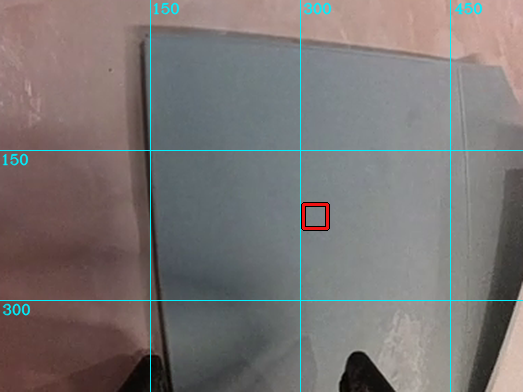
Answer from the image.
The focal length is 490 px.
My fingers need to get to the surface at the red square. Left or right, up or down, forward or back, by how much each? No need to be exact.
About 0.02 meters right, 0.02 meters up and 0.04 meters forward.
